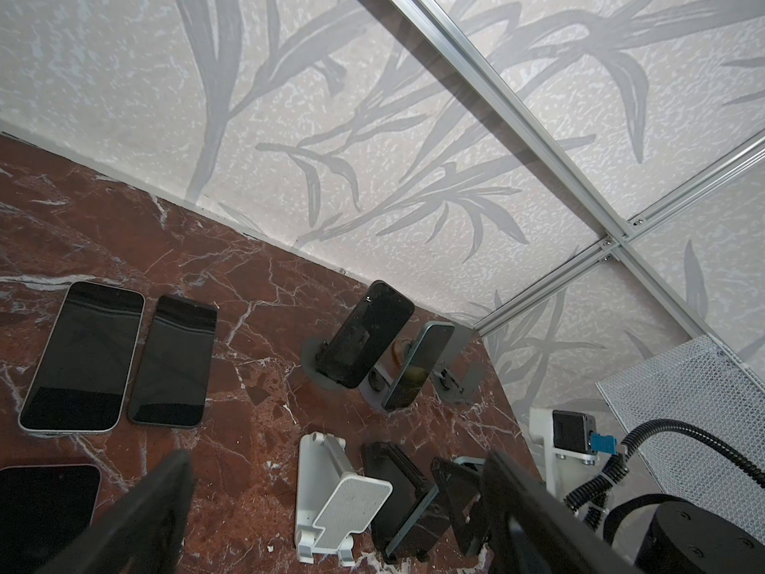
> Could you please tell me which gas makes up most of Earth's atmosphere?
Nitrogen
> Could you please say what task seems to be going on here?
Probably placing phones on stands
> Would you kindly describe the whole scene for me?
Several dark-screened phones lie flat on the left, while others are propped up on stands near the middle. More stands, including a white one, are closer to the camera. Behind them are pale panels with a grey leaf pattern and a metal frame, and some robot-like equipment with a black ribbed cable is on the right.
> What's the spacing between the jaw tips and the dark phone seen at column 174, row 362? (Unit: mm)
326 mm
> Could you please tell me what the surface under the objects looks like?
It is a reddish-brown surface with pale, marble-like veins.
> Q: lateral offset of the silver-edged phone seen at column 82, row 358 from the end effector's fingertips. (Unit: mm)
left: 245 mm
